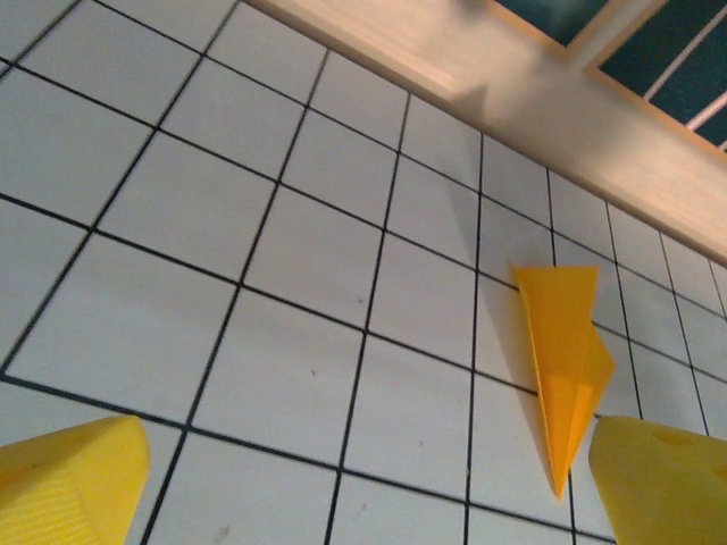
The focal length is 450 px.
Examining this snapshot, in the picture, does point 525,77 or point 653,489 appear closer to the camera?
point 653,489

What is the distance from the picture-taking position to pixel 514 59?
1.578 ft

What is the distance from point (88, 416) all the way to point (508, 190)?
442mm

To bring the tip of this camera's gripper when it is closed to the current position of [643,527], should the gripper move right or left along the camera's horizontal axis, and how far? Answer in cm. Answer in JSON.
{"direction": "right", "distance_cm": 4.9}

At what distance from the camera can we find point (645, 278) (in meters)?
0.546

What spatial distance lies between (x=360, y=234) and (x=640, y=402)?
32.7cm

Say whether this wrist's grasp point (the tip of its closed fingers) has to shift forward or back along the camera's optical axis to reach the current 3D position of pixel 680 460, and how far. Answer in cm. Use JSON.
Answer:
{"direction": "back", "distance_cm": 2.3}

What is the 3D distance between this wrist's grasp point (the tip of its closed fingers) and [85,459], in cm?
5.1

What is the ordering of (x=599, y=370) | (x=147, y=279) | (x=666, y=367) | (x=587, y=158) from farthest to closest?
(x=587, y=158) > (x=666, y=367) > (x=599, y=370) > (x=147, y=279)

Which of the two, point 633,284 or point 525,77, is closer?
point 525,77

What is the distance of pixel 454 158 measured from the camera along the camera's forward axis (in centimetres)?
48.6

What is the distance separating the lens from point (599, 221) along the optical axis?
556 millimetres

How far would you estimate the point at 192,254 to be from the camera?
1.017 feet

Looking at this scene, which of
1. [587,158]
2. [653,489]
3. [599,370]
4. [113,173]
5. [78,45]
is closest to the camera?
[653,489]

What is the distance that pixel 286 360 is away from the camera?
0.306 m

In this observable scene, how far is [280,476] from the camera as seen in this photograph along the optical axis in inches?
10.69

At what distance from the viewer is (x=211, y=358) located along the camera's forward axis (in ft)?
0.935

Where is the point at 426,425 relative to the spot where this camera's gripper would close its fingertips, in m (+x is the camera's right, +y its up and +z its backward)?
(0.046, -0.076, -0.236)

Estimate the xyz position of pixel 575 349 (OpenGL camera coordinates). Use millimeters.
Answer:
(180, -62, -377)

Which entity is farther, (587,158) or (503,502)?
(587,158)

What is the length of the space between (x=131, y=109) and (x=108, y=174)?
0.064 metres

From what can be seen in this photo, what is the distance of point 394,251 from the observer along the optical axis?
0.391 meters

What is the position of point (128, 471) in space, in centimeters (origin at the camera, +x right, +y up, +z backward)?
(-4.6, -3.9, -8.8)

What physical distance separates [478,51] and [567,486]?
430 mm

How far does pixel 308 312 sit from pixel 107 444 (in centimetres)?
24.8

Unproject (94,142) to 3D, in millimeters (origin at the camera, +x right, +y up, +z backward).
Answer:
(-189, 94, -315)

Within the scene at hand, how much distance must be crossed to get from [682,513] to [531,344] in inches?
13.54
